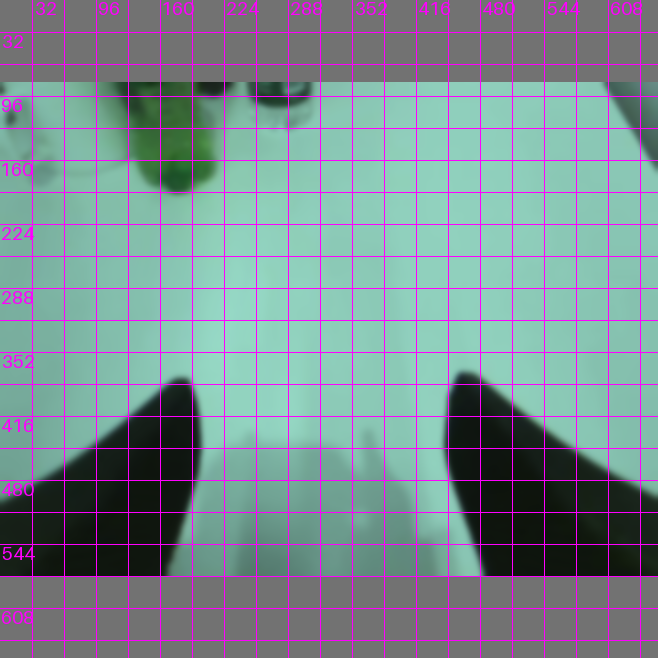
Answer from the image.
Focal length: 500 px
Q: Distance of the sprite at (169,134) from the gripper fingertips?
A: 31.1 centimetres
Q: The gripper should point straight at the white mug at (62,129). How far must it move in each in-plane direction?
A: 18.8 centimetres left, 4.0 centimetres up
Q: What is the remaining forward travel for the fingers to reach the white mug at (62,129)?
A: 30.1 centimetres
